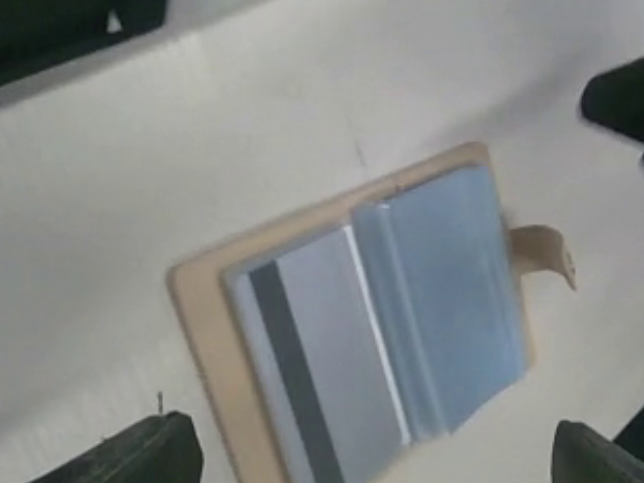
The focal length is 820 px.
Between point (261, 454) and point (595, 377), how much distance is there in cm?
20.5

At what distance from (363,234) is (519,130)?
10.8cm

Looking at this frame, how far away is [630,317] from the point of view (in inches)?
16.50

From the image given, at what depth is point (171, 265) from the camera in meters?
0.25

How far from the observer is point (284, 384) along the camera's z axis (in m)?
0.27

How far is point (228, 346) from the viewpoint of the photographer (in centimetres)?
26.3

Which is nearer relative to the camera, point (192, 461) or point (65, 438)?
point (192, 461)

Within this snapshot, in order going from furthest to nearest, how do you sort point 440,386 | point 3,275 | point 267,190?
1. point 440,386
2. point 267,190
3. point 3,275

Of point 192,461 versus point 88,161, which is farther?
point 88,161

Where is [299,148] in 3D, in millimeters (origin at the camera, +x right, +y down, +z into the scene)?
(-7, -31, 286)

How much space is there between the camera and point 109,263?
9.53 inches

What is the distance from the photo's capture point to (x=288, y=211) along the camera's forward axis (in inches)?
11.13

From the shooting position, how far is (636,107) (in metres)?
0.24

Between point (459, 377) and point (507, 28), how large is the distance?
15.4cm

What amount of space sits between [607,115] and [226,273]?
4.96 inches

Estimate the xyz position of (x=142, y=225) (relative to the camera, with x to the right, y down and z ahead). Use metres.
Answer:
(-0.052, -0.004, 0.249)

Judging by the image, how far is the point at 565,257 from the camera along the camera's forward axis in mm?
340

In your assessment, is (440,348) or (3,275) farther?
(440,348)

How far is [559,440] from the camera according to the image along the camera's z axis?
134mm

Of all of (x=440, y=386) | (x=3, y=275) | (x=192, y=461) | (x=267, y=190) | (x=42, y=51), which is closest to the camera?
(x=192, y=461)

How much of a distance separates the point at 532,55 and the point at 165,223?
0.20 metres

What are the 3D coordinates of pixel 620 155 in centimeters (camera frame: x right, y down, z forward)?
(15.3, -4.4, 41.5)

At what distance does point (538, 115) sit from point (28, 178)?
232 millimetres
